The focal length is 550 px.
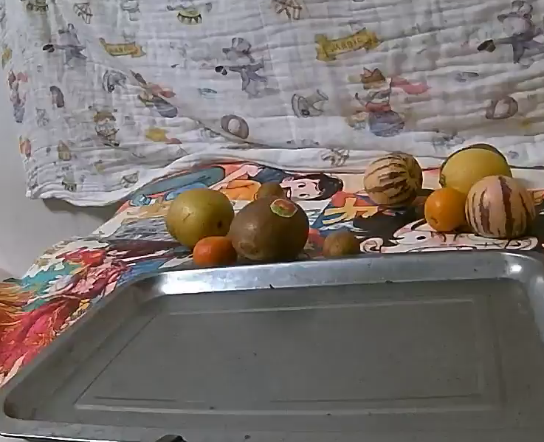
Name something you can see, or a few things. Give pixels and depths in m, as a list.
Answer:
- yellow round fruit (476, 167): 0.421 m
- small orange citrus (214, 251): 0.418 m
- sticker (283, 209): 0.405 m
- rectangular grey metal tray (306, 358): 0.285 m
- large green-yellow round fruit (198, 217): 0.468 m
- small brown fruit (340, 243): 0.386 m

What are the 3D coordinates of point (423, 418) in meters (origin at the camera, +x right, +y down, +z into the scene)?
(0.063, 0.083, 0.216)

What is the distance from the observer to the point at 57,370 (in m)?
0.31

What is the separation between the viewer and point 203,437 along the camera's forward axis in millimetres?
210

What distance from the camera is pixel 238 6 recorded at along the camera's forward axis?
619mm

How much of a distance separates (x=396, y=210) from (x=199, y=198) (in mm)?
175

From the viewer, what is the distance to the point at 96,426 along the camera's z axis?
0.762ft

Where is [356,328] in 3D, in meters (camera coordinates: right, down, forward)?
(0.048, 0.061, 0.305)

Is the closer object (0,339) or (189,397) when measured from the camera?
(189,397)

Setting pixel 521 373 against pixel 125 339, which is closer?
pixel 521 373

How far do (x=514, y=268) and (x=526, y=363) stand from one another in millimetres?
103

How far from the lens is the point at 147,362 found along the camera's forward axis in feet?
1.02

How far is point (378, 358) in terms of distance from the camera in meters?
0.27

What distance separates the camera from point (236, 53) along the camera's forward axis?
2.101ft

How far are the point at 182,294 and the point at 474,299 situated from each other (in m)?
0.21

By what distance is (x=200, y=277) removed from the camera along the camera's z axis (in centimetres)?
39.9

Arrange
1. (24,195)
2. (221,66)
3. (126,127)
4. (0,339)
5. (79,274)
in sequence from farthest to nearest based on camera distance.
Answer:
1. (24,195)
2. (126,127)
3. (221,66)
4. (79,274)
5. (0,339)

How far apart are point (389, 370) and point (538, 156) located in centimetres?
39.0
